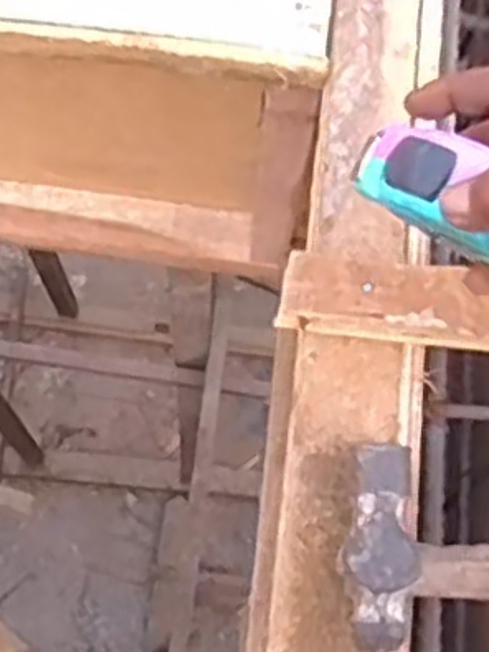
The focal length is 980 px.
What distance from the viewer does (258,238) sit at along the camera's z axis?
34.22 inches

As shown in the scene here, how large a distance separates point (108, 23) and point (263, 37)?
0.095m

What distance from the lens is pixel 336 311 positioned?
0.512 m

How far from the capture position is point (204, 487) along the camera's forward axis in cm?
187.4

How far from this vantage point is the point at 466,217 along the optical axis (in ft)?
1.203

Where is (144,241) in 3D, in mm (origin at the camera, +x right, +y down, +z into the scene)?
(-95, -81, 921)

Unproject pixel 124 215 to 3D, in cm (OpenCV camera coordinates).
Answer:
(-11.5, -10.7, 93.0)

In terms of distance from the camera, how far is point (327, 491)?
20.05 inches

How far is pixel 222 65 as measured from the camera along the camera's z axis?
591 mm

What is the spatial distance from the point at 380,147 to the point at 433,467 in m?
0.207

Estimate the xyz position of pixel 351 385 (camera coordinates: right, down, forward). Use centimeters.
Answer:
(5.6, 3.1, 52.1)

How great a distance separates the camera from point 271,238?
33.27 inches

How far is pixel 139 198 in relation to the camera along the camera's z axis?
92.6cm

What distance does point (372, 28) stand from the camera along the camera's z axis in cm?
57.7

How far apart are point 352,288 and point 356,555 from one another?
136 mm
